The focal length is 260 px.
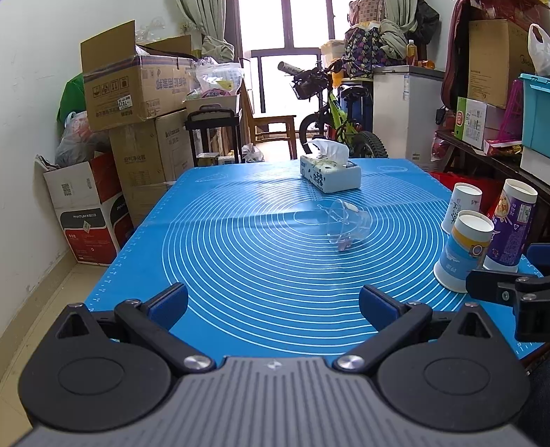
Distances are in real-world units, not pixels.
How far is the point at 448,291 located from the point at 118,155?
3.596 feet

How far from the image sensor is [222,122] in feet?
2.926

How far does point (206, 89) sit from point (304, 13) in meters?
2.608

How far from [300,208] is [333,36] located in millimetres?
3106

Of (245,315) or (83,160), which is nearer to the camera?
(245,315)

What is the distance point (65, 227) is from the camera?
0.980m

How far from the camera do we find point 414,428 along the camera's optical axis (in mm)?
34

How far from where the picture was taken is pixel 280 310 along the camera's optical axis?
27.5 cm

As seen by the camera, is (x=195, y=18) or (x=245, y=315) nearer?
(x=245, y=315)

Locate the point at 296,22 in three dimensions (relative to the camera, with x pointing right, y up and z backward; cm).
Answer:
(25.6, 241.8, -247.3)

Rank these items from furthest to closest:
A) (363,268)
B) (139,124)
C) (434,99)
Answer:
(434,99)
(139,124)
(363,268)

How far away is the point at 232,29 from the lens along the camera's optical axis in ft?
6.128

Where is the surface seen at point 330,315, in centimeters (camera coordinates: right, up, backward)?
(5.9, -9.8, -26.3)

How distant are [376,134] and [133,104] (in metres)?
1.738

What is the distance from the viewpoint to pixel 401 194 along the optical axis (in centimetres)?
51.6

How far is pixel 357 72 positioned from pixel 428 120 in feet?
2.662

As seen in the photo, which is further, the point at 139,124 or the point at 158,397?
the point at 139,124

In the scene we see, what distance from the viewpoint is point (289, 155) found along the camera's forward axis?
87.94 inches

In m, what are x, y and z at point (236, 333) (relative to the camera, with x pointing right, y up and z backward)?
(-0.039, -0.112, -0.250)

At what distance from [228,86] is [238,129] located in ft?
0.586

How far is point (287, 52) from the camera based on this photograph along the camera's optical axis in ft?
8.719

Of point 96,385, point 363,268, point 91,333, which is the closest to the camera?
point 96,385

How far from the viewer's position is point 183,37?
0.953m
